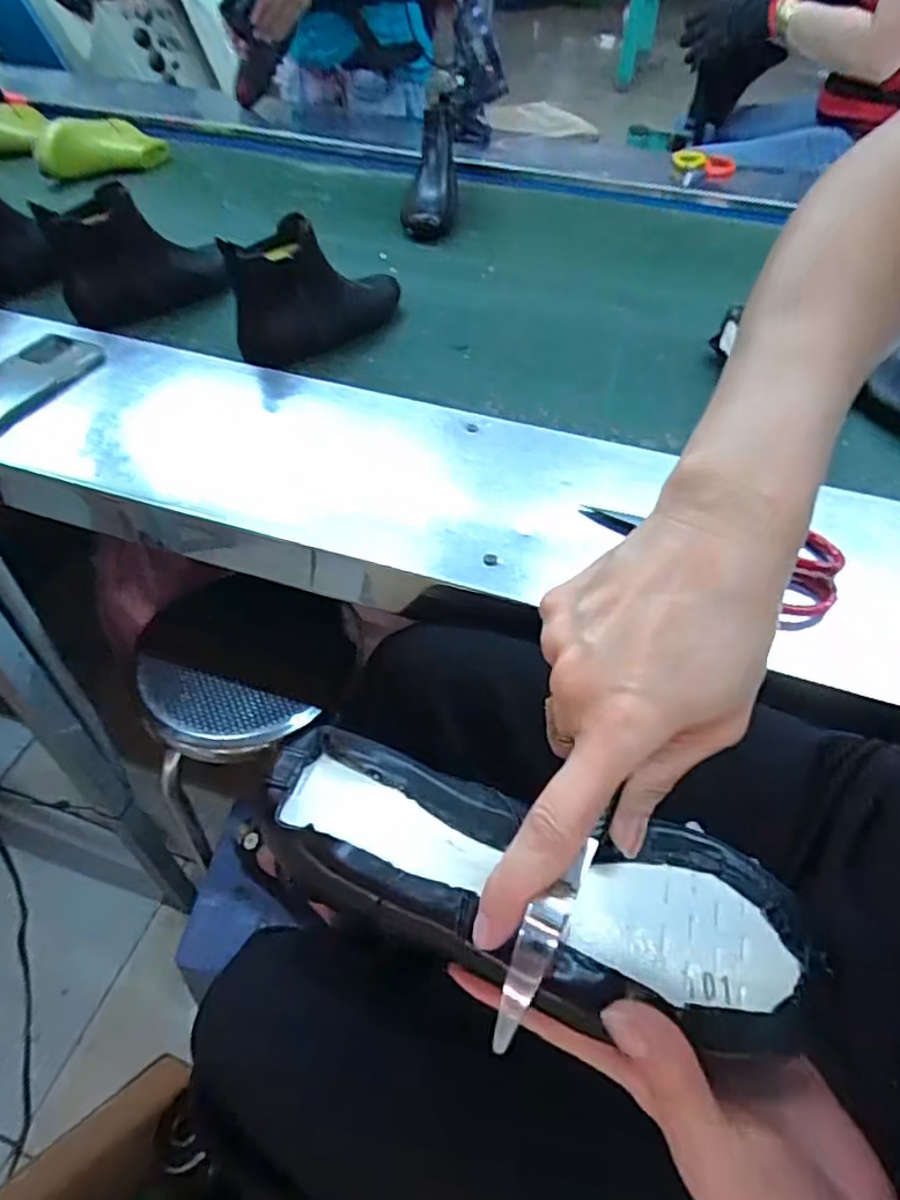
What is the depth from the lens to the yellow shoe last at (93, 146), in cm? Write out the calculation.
Opposite edges: (33, 154), (167, 142)
True size across the line of sight: about 23.4 cm
Size in pixels = sqrt((167 - 33)^2 + (154 - 142)^2) = 135 px
Focal length: about 670 px
Depth = focal length * true size / size in pixels = 670 * 23.4 / 135 = 116.1 cm
